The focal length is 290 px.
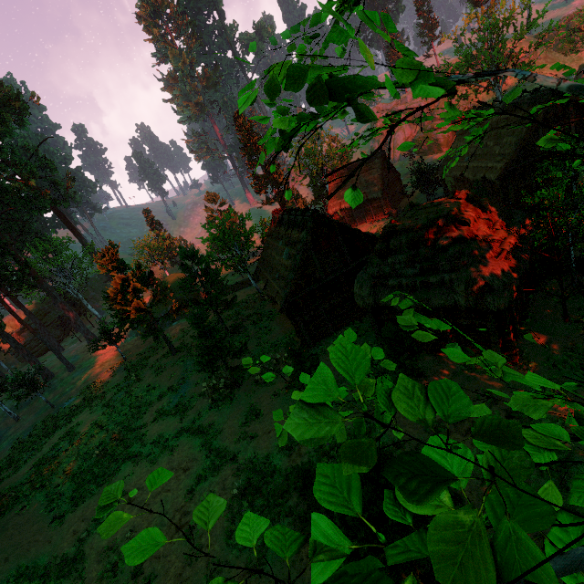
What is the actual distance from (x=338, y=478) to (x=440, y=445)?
669mm

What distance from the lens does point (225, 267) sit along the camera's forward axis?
32594 mm

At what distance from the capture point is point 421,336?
2574 mm

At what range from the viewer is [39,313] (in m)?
53.6

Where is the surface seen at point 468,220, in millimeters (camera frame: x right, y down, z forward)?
(7492, -3040, 12391)

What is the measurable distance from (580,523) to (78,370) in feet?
150

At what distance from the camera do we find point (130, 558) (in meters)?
1.46

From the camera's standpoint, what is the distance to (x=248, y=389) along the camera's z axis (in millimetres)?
19344

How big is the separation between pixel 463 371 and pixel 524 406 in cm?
1299

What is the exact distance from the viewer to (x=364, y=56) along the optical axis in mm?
2365

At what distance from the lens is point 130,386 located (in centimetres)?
2564

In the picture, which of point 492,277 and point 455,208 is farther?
point 455,208

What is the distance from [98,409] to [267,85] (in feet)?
95.6

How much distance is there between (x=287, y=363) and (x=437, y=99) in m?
18.5

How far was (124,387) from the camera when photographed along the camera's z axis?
85.3ft

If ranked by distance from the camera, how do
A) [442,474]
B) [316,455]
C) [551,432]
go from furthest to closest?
[316,455] > [551,432] > [442,474]

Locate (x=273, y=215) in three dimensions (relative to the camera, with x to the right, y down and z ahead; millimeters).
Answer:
(-1777, -7237, 27734)

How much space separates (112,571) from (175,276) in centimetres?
3552

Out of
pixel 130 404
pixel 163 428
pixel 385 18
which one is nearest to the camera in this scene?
pixel 385 18

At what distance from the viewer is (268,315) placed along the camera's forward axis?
2792cm

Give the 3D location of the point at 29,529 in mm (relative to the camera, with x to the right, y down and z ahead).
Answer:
(-14094, 12771, 15688)

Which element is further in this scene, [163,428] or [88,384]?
[88,384]

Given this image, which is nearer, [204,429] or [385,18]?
[385,18]
